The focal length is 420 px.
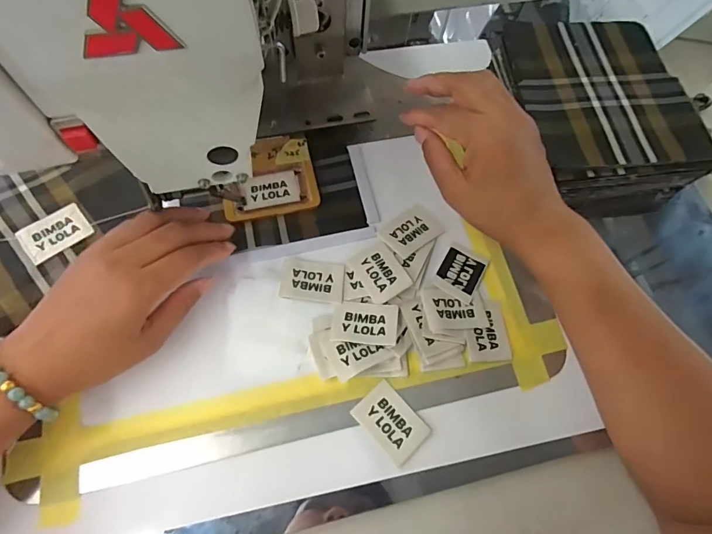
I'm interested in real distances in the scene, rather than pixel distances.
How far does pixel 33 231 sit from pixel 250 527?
27.8 cm

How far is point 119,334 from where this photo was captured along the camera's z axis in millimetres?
266

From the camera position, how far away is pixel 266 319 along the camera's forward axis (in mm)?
322

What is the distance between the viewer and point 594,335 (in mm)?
283

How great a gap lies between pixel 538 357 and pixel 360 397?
14.0cm

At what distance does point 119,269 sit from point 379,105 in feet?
0.855

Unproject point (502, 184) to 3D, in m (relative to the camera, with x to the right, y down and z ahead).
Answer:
(0.099, -0.056, 0.286)

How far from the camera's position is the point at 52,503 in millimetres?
273

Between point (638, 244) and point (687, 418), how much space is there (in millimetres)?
182

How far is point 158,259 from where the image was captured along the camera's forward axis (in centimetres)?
27.7

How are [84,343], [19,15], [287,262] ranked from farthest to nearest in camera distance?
[287,262], [84,343], [19,15]

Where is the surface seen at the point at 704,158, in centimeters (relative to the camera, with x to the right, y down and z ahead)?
(28.6, -8.9, 34.8)

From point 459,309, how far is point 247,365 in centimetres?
16.7

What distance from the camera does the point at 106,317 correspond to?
258 mm

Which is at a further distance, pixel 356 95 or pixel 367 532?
pixel 356 95

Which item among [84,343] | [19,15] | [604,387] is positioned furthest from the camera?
[604,387]

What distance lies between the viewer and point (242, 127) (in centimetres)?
23.2

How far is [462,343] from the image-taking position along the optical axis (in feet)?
1.049

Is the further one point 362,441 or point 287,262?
point 287,262

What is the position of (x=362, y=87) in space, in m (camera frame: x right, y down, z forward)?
(0.006, -0.168, 0.397)

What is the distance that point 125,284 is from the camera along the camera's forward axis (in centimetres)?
26.2

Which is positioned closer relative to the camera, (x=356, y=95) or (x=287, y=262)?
(x=287, y=262)

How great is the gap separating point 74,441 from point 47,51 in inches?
9.68
